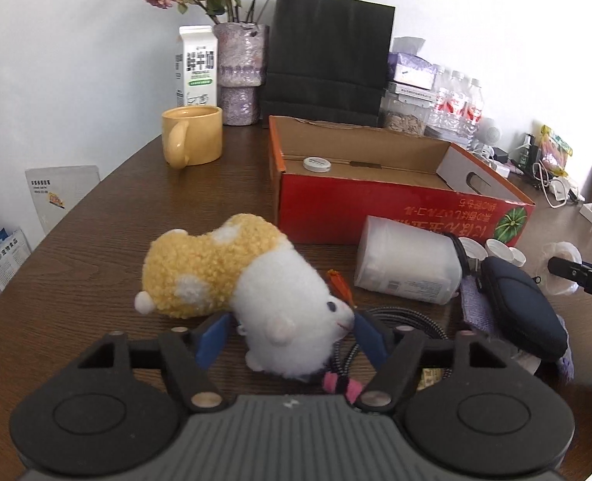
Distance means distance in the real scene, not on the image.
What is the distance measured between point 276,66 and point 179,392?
0.620 meters

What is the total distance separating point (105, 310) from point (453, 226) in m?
0.334

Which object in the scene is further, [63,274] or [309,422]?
[63,274]

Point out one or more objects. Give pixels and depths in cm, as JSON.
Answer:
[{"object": "table", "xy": [100, 265], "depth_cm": 21.7}, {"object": "white lid", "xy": [317, 164], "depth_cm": 41.4}, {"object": "yellow-and-white plush hamster", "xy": [236, 279], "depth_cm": 15.1}, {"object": "red cardboard box", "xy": [391, 202], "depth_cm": 24.8}]

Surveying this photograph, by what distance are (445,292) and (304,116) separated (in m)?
0.505

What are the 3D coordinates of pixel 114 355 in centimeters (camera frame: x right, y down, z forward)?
(-5.7, 3.6, 7.2)

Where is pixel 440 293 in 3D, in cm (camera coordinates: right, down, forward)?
(11.5, 4.2, 20.6)

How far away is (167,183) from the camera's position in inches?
13.90

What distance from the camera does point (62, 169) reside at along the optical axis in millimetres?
744

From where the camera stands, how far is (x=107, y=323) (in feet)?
0.566

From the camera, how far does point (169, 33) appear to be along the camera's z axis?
54.4 centimetres

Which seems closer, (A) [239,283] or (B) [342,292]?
(A) [239,283]

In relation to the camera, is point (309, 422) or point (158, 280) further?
point (158, 280)

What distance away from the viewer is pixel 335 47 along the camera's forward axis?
0.501 meters

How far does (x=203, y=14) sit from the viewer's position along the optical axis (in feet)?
1.718

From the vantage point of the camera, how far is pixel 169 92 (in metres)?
0.642

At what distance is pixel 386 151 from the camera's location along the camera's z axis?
451mm

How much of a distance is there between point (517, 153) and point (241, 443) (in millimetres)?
1013
